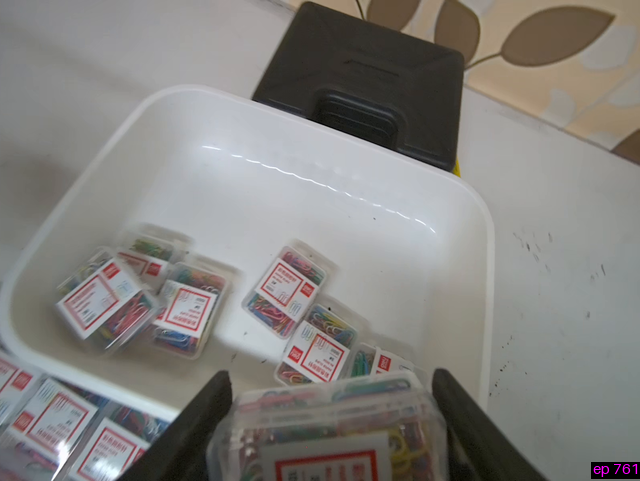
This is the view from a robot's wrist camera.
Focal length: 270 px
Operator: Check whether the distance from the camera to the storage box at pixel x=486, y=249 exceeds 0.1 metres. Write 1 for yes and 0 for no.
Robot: 1
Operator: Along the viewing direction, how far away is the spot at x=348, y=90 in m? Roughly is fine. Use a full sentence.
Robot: The distance between the lens and the spot at x=348, y=90 is 0.30 metres.
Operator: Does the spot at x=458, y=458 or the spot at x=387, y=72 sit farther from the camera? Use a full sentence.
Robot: Between the spot at x=458, y=458 and the spot at x=387, y=72, the greater distance from the camera belongs to the spot at x=387, y=72.
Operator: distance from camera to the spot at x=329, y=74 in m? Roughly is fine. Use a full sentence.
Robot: From the viewpoint of this photo, the spot at x=329, y=74 is 0.31 metres away.
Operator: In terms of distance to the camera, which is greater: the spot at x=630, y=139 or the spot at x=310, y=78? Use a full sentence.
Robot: Between the spot at x=310, y=78 and the spot at x=630, y=139, the one that lies farther from the camera is the spot at x=630, y=139.
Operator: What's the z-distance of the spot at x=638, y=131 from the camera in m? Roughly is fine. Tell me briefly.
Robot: The spot at x=638, y=131 sits 0.39 metres from the camera.
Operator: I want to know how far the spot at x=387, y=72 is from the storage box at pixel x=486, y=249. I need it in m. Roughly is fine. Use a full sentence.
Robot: In the real scene, the spot at x=387, y=72 and the storage box at pixel x=486, y=249 are separated by 0.22 metres, point to point.
